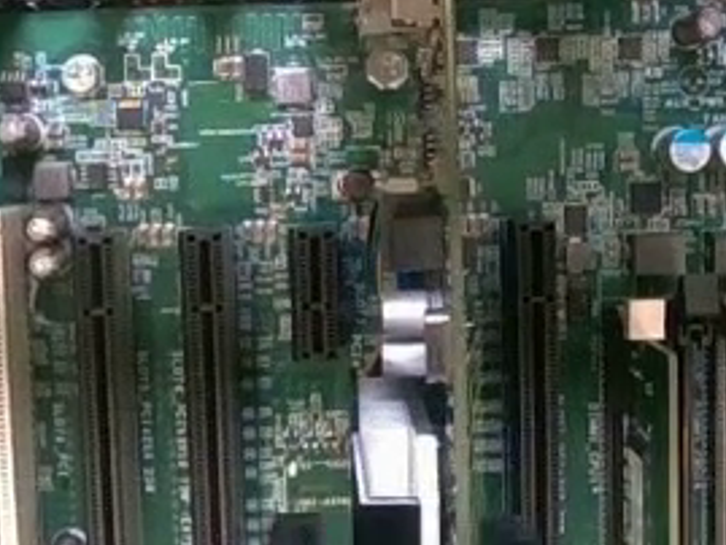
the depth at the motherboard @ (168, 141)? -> About 201 millimeters
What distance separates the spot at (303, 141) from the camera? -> About 202 millimeters
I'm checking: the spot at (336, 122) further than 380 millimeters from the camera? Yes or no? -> No
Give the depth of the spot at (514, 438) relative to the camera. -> About 208 millimeters
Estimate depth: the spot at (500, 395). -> About 207 millimeters
